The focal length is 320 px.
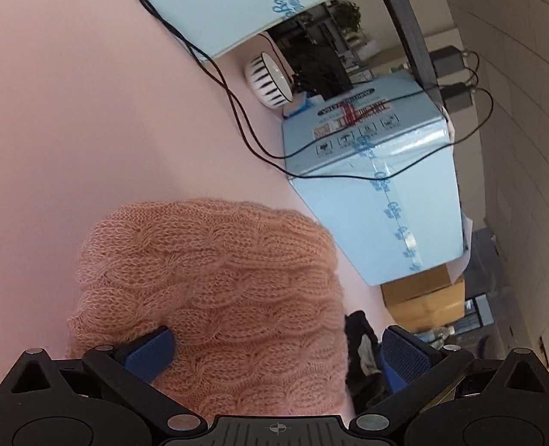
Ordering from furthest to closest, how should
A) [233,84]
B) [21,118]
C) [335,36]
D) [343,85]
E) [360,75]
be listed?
[335,36] > [360,75] > [343,85] > [233,84] > [21,118]

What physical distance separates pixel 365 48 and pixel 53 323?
4.300 m

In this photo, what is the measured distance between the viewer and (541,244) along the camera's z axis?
10.273ft

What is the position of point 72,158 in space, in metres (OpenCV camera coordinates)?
(-0.129, -0.044, 0.175)

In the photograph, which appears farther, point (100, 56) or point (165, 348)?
point (100, 56)

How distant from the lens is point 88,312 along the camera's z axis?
111mm

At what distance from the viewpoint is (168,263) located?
13.3 cm

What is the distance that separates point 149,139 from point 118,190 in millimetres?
67

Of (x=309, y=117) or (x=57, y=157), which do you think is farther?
(x=309, y=117)

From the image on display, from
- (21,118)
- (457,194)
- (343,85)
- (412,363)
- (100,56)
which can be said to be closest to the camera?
(412,363)

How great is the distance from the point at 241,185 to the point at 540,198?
13.353 ft

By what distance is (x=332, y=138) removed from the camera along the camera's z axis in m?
0.526

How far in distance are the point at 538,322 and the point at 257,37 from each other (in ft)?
17.632

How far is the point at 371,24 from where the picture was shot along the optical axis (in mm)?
3356

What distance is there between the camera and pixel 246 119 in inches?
18.07

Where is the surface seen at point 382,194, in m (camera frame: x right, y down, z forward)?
(0.194, -0.053, 0.558)

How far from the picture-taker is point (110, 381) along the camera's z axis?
7.0 centimetres

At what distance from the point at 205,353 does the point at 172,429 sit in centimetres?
8.7

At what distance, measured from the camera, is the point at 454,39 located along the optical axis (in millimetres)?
3323

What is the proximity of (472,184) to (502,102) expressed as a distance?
7.397 feet

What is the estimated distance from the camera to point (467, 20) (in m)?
2.758

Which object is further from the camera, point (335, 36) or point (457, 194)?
point (335, 36)

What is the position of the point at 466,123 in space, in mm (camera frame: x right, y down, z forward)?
(2952, -1615, 4182)
